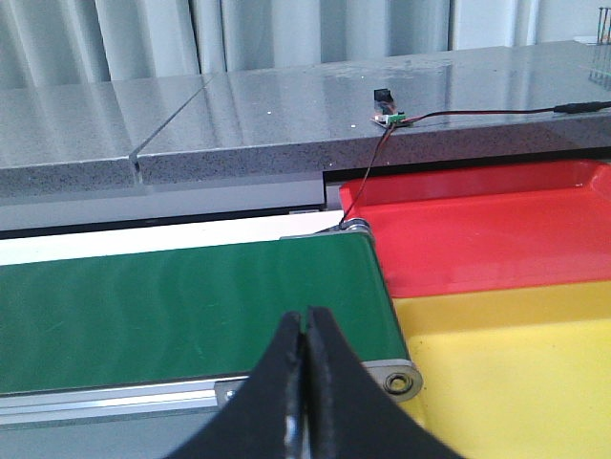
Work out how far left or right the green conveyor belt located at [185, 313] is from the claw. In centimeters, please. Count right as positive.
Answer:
-8.3
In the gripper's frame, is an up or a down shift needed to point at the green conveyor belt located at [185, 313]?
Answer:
down
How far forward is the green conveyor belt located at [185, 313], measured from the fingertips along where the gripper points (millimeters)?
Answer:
178
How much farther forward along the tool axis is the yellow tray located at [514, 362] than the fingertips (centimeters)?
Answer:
18.5
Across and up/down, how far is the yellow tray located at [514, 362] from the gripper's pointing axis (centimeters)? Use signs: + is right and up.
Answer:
14.7, -14.5
